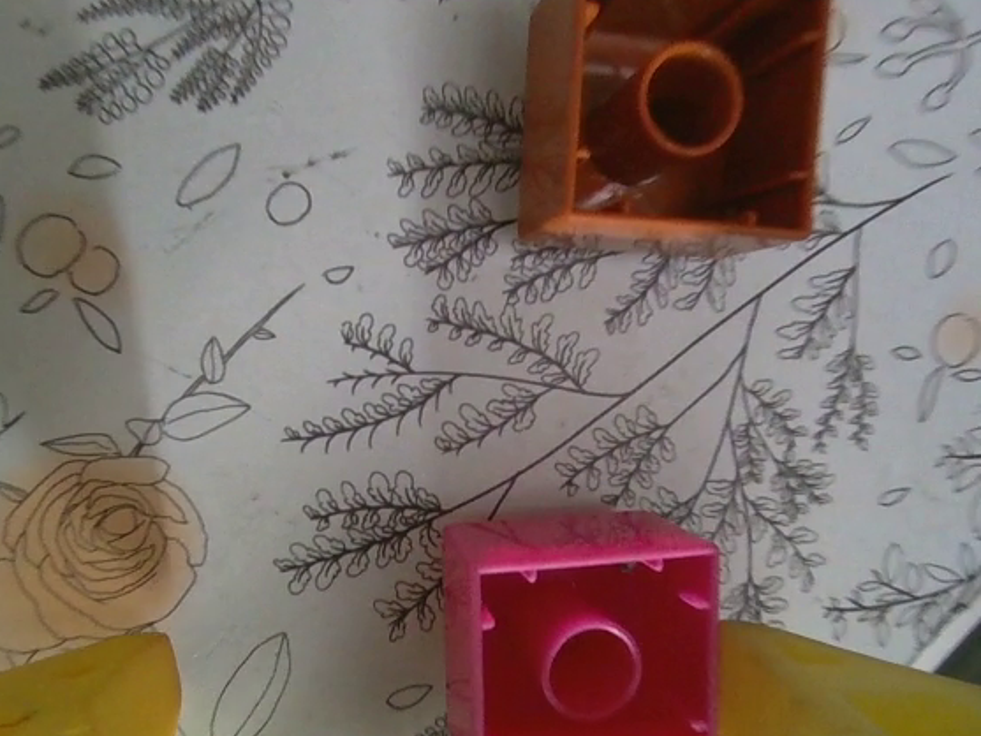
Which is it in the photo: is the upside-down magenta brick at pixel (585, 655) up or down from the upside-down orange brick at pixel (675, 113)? Down
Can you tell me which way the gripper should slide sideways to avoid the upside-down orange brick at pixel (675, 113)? Left
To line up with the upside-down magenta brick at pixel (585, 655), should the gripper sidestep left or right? Right
